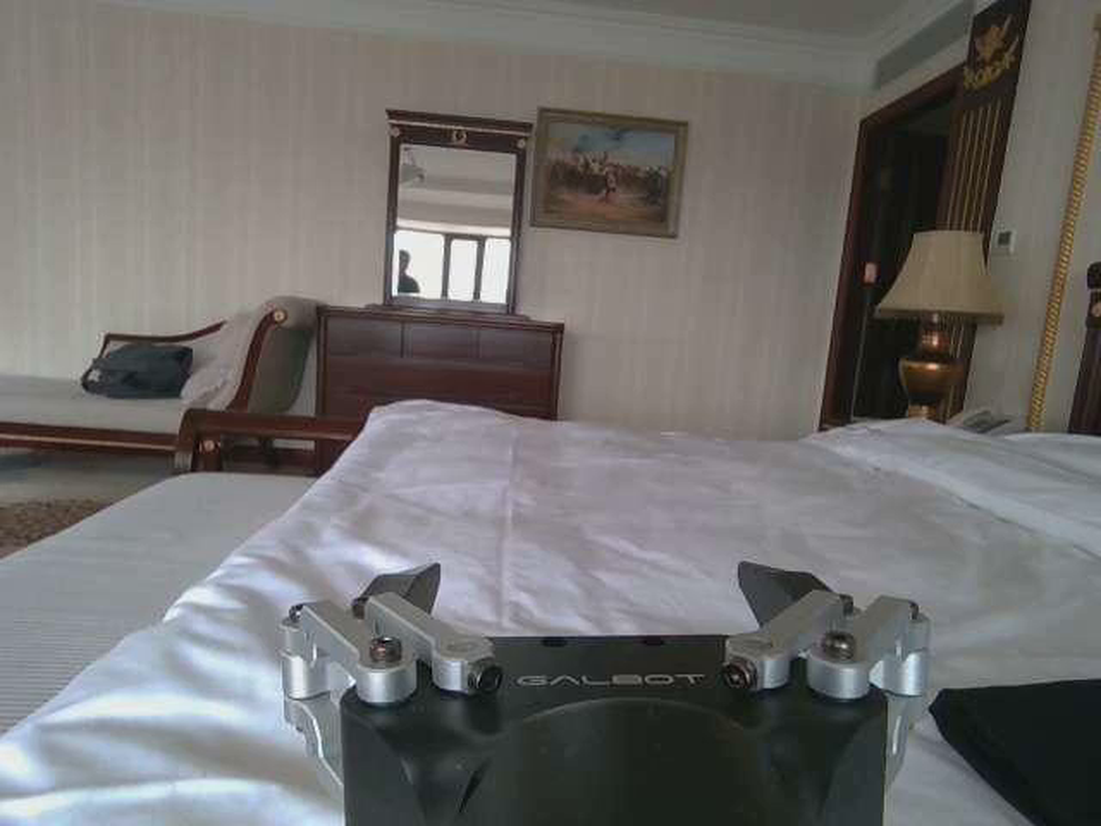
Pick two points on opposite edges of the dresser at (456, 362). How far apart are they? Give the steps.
True size ≈ 113.6 cm
Edge pixels: (319, 361), (560, 363)
Size in pixels = sqrt((560 - 319)^2 + (363 - 361)^2) = 241 px
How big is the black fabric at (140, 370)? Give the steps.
True size ≈ 47.7 cm
Edge pixels: (86, 370), (188, 370)
Size in pixels = 188 - 86 = 102 px
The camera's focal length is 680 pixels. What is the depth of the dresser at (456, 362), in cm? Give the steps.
Depth = focal length * true size / size in pixels = 680 * 113.6 / 241 = 320.5 cm
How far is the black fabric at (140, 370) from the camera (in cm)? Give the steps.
Depth = focal length * true size / size in pixels = 680 * 47.7 / 102 = 318.0 cm
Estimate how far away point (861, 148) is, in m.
3.63
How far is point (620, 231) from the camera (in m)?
3.67
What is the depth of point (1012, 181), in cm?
252.7
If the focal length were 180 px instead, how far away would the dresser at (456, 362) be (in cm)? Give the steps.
Depth = focal length * true size / size in pixels = 180 * 113.6 / 241 = 84.8 cm
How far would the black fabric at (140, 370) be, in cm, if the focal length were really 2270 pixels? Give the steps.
Depth = focal length * true size / size in pixels = 2270 * 47.7 / 102 = 1061.6 cm
